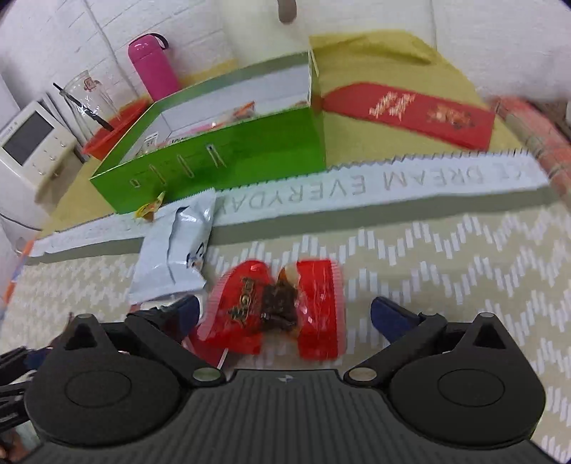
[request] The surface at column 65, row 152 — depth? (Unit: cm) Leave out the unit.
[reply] 52.4
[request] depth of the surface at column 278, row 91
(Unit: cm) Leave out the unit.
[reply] 36.0
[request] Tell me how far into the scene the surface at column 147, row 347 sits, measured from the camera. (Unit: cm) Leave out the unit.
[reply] 6.3
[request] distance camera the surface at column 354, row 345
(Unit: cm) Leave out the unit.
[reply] 13.8
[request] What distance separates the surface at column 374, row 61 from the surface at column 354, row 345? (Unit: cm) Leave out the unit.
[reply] 45.9
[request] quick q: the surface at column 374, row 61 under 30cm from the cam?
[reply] Nope
